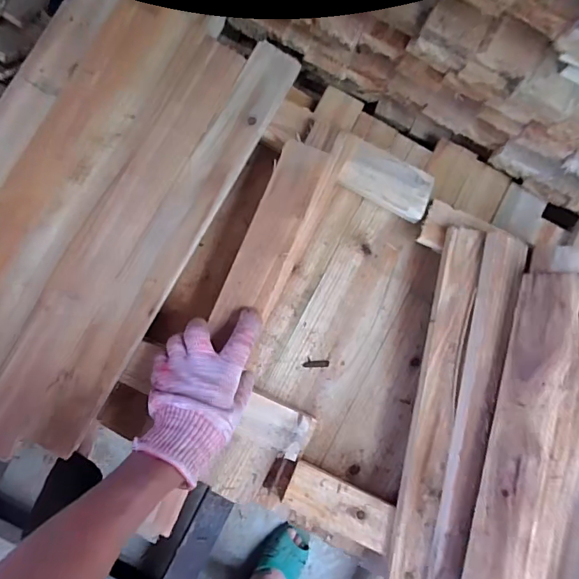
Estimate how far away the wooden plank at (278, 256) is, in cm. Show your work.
Endpoints: (306, 144), (217, 347)
Actual size: about 24.7 cm
Apparent size = sqrt((306 - 217)^2 + (347 - 144)^2) = 222 px
Focal length: about 440 px
Distance = focal length * actual size / apparent size = 440 * 24.7 / 222 = 49.0 cm
